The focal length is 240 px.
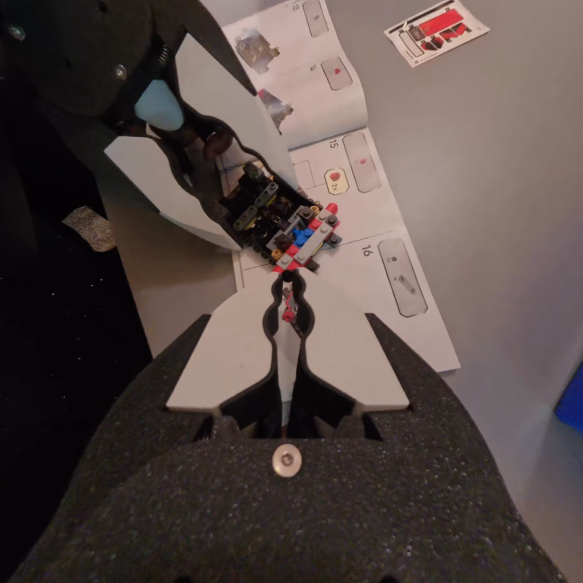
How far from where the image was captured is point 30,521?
0.153 m

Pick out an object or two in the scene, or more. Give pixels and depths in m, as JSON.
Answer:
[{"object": "sticker sheet", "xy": [437, 31], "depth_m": 0.211}, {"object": "grey table", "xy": [473, 189], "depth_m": 0.171}, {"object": "open instruction booklet", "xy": [347, 277], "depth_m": 0.170}]

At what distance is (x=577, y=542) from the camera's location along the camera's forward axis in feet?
0.388

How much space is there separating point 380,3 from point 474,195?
218 mm

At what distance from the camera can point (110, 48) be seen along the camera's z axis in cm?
11.9

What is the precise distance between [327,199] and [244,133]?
74mm

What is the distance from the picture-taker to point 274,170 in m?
0.153

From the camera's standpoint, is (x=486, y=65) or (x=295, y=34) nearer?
(x=486, y=65)

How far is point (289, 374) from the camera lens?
0.526 feet

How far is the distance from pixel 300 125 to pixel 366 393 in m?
0.204

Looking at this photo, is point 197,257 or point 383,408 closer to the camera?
point 383,408

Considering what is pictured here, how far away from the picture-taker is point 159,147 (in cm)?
14.0

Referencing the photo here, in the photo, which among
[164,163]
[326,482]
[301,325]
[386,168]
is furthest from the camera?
[386,168]

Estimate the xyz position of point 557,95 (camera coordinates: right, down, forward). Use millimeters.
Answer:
(193, -142, 177)

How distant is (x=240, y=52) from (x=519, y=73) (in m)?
0.244

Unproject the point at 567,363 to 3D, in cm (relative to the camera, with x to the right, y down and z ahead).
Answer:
(15.4, 4.1, 13.7)

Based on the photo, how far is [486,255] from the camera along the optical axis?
0.159 m

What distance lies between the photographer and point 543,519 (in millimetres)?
122
